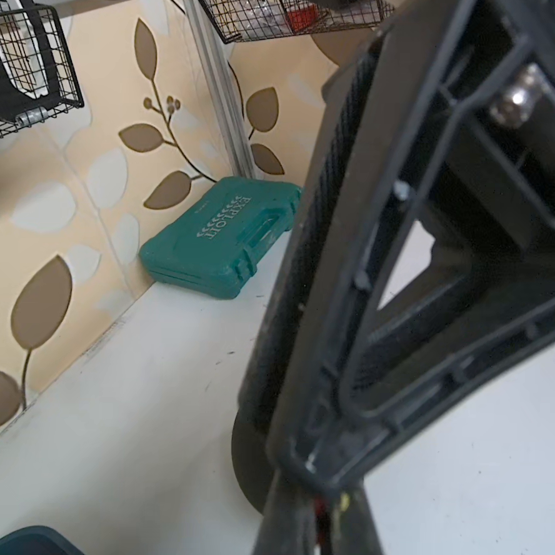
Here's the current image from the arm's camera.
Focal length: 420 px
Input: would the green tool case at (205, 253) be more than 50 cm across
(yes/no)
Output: no
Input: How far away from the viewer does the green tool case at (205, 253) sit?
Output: approximately 0.63 m
